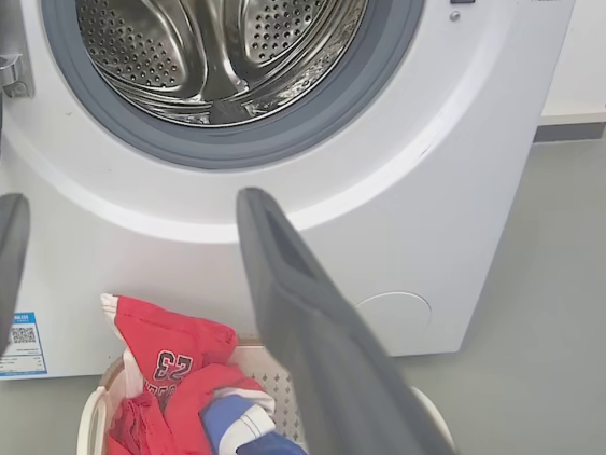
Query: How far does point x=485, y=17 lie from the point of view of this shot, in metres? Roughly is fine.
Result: 0.52 meters
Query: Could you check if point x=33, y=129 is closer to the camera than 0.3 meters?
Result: No
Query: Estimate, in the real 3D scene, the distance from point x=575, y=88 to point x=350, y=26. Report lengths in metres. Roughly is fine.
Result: 0.97 meters
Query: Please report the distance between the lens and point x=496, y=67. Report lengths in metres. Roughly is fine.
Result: 0.54 meters
